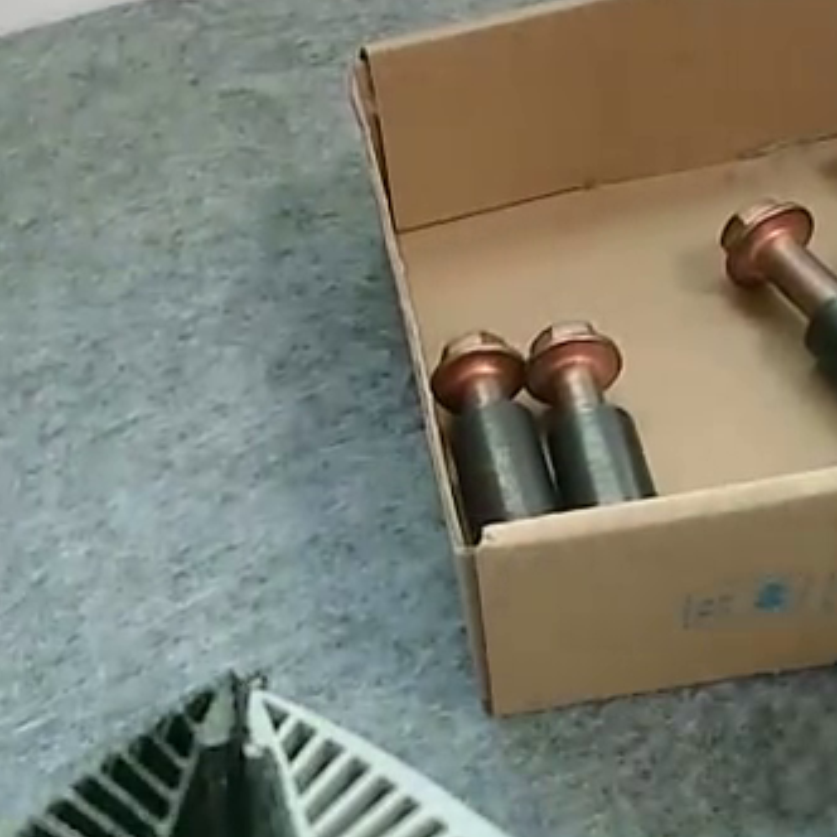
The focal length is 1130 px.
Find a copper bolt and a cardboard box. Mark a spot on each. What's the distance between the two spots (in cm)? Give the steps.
Copper bolt: pixel (480, 366), depth ≈ 24.3 cm
Cardboard box: pixel (565, 152), depth ≈ 28.5 cm
Gap across the image ≈ 6.6 cm
Depth gap = 28.5 - 24.3 = 4.2 cm
Total distance = √(gap across the image² + depth gap²) = √(6.6² + 4.2²) = 7.8 cm
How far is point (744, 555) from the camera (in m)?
0.175
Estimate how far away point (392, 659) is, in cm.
22.2
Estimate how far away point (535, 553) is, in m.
0.171
